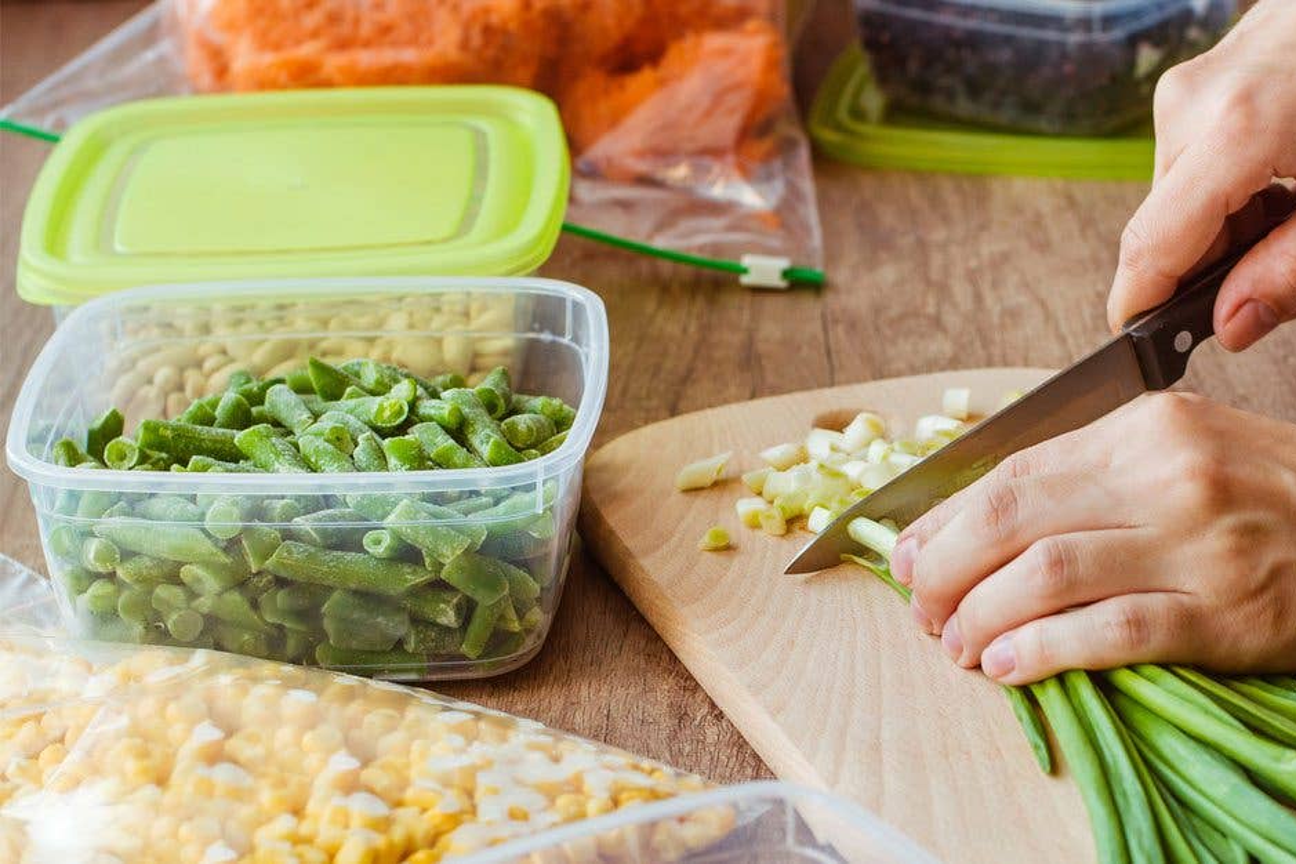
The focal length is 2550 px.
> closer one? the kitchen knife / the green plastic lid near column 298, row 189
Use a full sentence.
In this photo, of the kitchen knife and the green plastic lid near column 298, row 189, the one closer to the camera is the kitchen knife.
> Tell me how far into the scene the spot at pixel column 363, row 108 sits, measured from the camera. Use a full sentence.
Measured from the camera, the spot at pixel column 363, row 108 is 32.1 inches away.
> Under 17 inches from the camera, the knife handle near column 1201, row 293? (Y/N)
N
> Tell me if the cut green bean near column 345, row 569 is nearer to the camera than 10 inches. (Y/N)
N
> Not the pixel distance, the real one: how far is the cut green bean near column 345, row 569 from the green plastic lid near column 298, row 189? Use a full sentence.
Taking depth into account, the cut green bean near column 345, row 569 and the green plastic lid near column 298, row 189 are 7.9 inches apart.
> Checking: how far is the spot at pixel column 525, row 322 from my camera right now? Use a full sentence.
From the viewpoint of this photo, the spot at pixel column 525, row 322 is 27.6 inches away.
